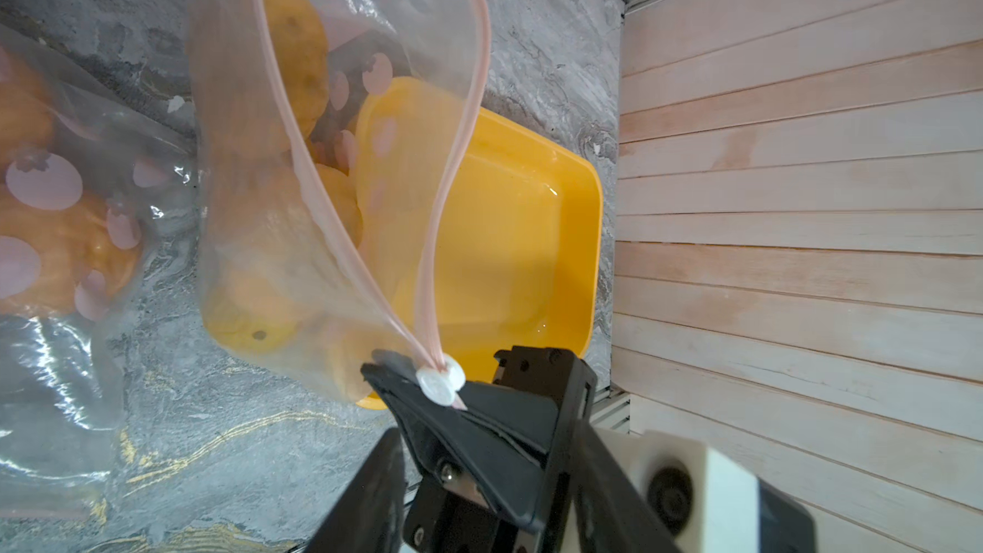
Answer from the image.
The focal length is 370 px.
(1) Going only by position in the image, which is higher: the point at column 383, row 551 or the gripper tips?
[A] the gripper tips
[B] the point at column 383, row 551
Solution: A
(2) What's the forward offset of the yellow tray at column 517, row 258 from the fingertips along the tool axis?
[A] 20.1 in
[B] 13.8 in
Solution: B
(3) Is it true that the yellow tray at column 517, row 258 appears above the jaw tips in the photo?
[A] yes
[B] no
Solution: A
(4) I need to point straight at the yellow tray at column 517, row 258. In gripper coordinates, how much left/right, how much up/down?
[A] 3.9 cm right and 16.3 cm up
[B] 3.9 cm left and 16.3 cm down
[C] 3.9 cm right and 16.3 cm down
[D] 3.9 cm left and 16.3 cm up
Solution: C
